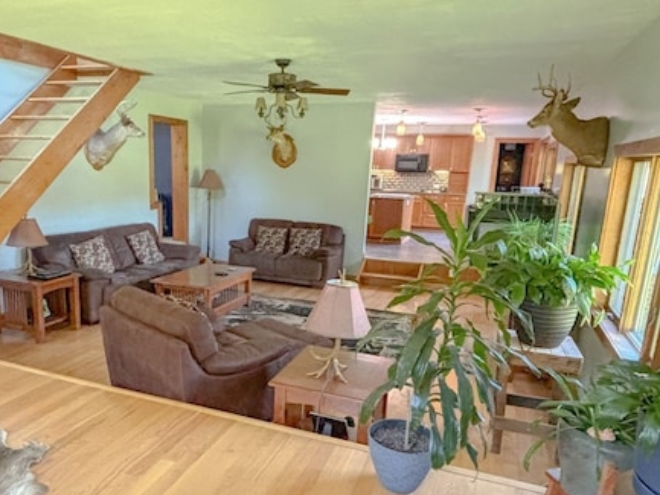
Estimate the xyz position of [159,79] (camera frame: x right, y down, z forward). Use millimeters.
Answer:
(-1811, -1763, 5426)

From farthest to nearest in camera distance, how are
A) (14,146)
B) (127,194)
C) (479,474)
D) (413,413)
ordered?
1. (127,194)
2. (14,146)
3. (479,474)
4. (413,413)

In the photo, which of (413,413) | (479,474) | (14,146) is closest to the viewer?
(413,413)

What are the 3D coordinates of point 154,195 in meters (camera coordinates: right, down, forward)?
(-2.38, -0.70, 6.86)

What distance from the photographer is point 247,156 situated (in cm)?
772

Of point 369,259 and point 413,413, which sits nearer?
point 413,413

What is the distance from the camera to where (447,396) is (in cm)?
183

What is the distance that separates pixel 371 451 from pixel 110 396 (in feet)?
5.01

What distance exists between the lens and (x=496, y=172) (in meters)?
11.0

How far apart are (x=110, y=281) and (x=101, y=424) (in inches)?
108

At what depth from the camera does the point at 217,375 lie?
2.80m

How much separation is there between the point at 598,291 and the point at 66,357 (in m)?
3.88

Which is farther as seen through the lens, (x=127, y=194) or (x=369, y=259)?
(x=369, y=259)

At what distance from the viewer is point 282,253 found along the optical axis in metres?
7.08

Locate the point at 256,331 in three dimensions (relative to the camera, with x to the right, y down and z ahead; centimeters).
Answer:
(-51, 58, 351)

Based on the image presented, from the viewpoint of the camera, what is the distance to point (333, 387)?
250cm

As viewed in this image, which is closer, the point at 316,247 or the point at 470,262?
the point at 470,262

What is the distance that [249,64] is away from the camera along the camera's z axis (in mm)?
4288

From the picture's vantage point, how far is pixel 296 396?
2539 millimetres

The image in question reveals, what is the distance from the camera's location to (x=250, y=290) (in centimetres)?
639

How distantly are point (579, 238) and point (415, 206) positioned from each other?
7346mm

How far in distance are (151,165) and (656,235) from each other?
18.3 feet

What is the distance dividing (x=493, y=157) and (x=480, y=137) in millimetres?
2993
